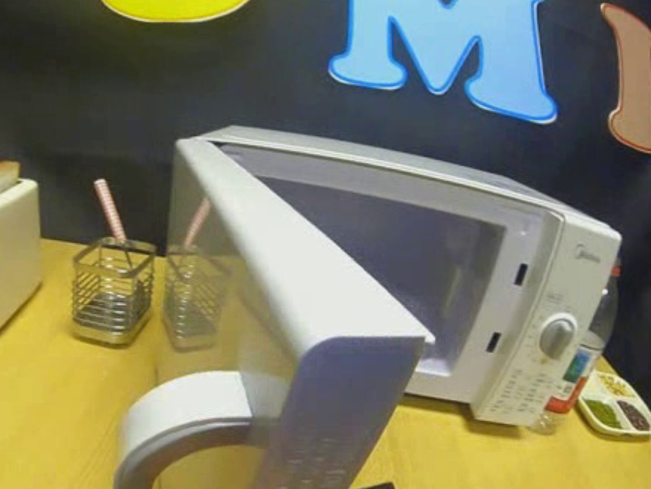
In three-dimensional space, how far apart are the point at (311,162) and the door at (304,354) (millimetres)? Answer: 303
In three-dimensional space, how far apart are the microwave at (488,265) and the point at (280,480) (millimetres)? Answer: 368
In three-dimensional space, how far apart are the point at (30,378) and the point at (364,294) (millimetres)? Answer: 388
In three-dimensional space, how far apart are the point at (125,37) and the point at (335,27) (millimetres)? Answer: 323
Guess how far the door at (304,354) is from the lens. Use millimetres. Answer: 95
